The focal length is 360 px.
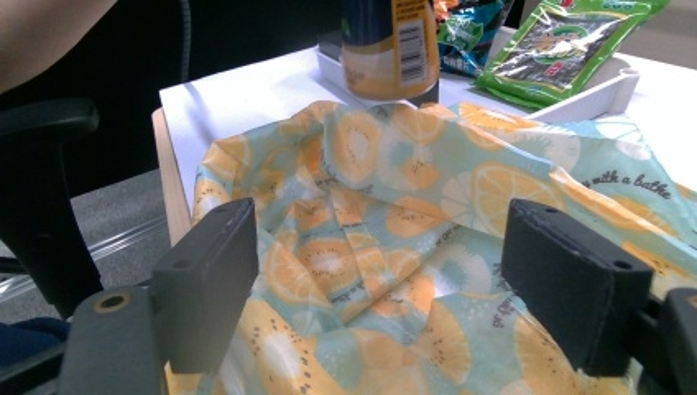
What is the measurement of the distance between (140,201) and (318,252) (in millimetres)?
1556

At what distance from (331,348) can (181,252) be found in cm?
9.1

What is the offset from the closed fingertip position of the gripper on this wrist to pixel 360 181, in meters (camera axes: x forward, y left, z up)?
(0.109, 0.001, 0.018)

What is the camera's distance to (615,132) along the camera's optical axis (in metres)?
0.166

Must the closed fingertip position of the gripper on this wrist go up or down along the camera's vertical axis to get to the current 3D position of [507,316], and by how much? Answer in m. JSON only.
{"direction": "down", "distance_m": 0.038}

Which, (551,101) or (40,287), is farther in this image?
(40,287)

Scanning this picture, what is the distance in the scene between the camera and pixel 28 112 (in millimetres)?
378

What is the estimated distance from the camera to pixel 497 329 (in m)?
0.139

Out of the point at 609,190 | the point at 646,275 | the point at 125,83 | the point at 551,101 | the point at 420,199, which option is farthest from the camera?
the point at 125,83

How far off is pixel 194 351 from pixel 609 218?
0.413 ft

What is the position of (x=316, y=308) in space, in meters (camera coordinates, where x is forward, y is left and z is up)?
(0.171, 0.015, -0.053)

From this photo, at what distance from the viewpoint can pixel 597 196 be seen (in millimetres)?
121

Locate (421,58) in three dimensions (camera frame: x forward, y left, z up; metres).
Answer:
(0.200, -0.042, 0.078)

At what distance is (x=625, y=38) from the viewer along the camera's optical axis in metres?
0.323

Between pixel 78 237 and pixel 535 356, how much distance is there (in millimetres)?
546

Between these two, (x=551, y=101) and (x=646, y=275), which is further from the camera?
(x=551, y=101)

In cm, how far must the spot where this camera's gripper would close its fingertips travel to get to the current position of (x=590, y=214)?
7.4

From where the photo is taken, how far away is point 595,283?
66 millimetres

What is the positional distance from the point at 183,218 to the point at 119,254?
1193 mm

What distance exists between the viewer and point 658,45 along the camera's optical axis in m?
1.210

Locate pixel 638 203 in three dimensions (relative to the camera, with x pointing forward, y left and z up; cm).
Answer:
(15.4, -12.7, -0.2)

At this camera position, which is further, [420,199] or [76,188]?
[76,188]

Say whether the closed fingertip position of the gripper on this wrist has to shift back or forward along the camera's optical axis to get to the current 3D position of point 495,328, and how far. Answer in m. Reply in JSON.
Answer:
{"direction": "forward", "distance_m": 0.027}

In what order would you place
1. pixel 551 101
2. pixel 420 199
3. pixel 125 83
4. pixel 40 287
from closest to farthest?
pixel 420 199
pixel 551 101
pixel 40 287
pixel 125 83

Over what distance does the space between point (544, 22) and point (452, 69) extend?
4.14 inches

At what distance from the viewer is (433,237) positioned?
19.8 centimetres

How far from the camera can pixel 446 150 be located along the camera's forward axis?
189mm
